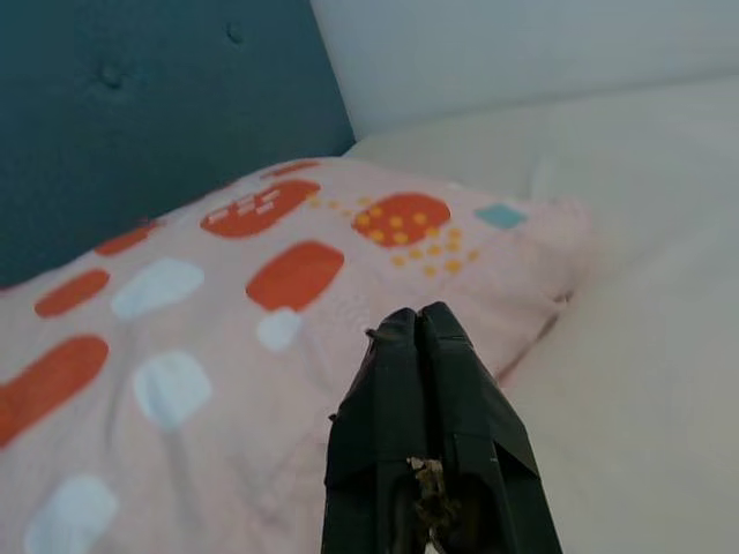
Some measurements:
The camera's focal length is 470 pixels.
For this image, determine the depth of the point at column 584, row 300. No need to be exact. I'd estimate 0.38 metres.
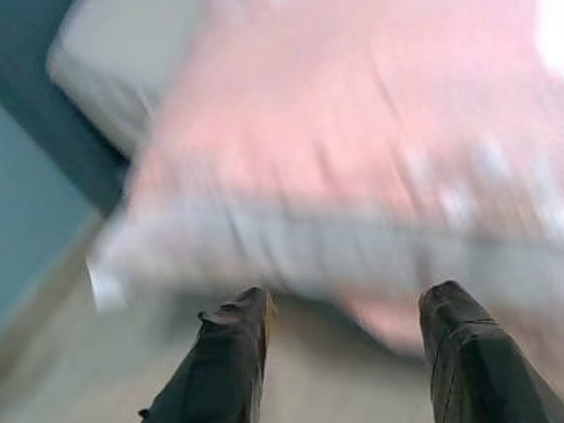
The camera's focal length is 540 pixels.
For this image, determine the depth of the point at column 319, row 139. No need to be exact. I'd estimate 0.23 metres.
